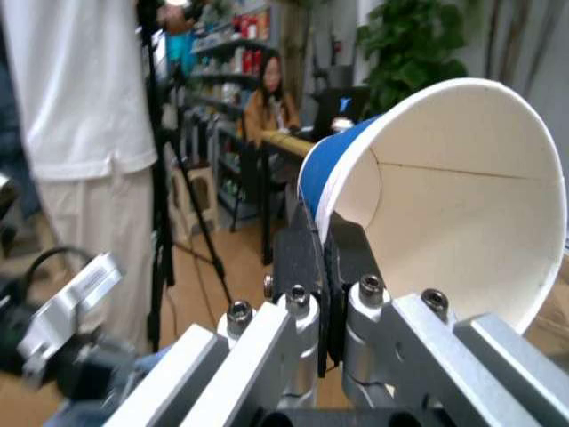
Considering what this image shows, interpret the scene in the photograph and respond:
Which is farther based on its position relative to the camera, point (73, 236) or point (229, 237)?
point (229, 237)

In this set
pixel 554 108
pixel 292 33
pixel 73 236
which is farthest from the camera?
pixel 292 33

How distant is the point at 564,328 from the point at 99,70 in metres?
0.873

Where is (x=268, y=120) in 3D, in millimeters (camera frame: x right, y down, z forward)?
(-105, -543, 2233)

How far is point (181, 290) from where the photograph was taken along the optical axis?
193.0 cm

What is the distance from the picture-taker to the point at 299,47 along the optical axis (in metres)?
3.634

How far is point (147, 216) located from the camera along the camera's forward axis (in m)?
0.774

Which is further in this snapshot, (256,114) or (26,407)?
(256,114)

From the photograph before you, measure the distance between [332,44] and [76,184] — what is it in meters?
3.288

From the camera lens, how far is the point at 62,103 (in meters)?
0.634

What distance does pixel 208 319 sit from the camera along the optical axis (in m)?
1.687

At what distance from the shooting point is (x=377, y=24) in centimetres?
261.6

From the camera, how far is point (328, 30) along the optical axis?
3434mm

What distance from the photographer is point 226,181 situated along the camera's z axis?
9.837 feet

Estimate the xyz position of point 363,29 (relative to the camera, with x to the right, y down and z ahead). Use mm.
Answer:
(760, -1297, 2691)

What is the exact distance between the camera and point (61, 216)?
678 mm

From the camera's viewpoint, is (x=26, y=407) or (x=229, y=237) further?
(x=229, y=237)

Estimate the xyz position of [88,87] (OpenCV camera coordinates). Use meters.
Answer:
(-0.445, -0.217, 0.652)

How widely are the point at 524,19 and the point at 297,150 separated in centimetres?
185.4

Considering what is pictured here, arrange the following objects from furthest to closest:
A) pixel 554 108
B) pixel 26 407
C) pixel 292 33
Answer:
pixel 292 33 > pixel 554 108 > pixel 26 407

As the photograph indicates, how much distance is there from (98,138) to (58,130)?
0.078 meters

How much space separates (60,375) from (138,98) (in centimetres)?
54.0

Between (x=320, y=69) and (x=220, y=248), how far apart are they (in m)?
2.014
